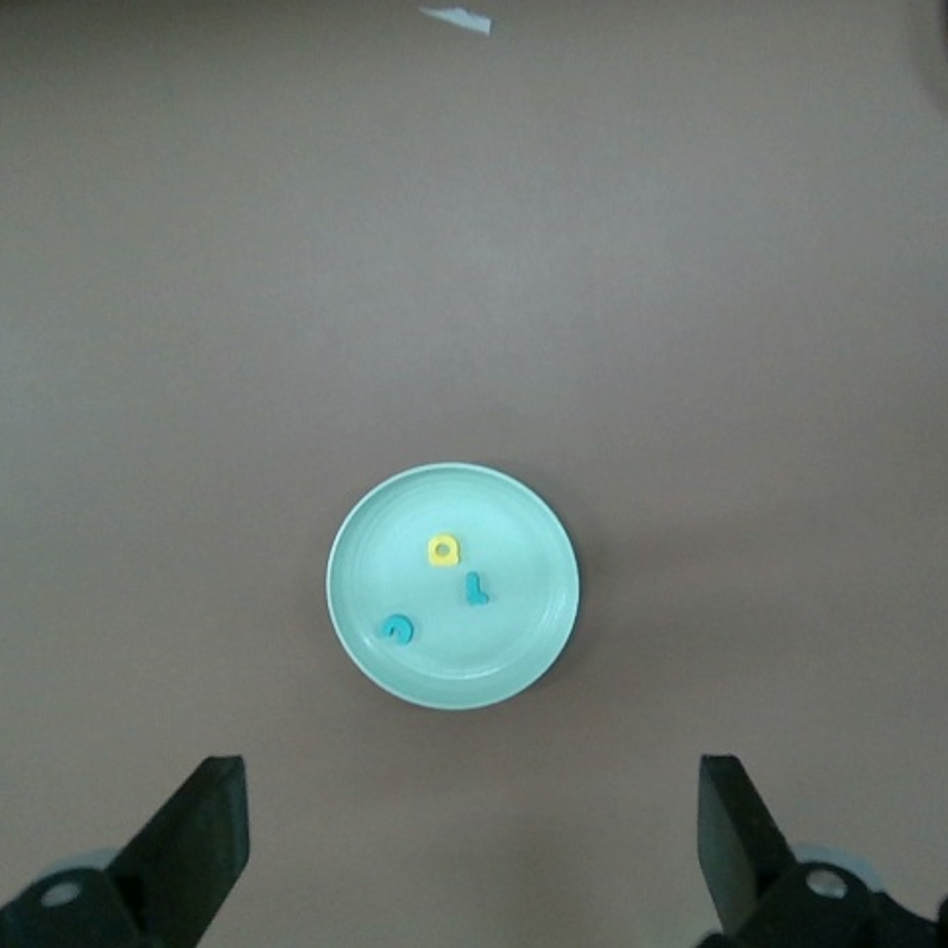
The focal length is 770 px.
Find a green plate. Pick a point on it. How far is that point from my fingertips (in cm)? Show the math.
Where the fingertips would meet: pixel (475, 772), depth ≈ 16.4 cm
Green plate: pixel (471, 652), depth ≈ 62.5 cm
Forward = object depth − fingertip depth = 62.5 − 16.4 = 46.1 cm
Right of the fingertips ≈ -3.3 cm
Down from the fingertips ≈ 7.6 cm
Total distance = √(forward² + right² + down²) = √(46.1² + (-3.3)² + 7.6²) = 46.8 cm
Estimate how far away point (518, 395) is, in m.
0.60
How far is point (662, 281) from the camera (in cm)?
59.2
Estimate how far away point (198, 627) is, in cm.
63.3
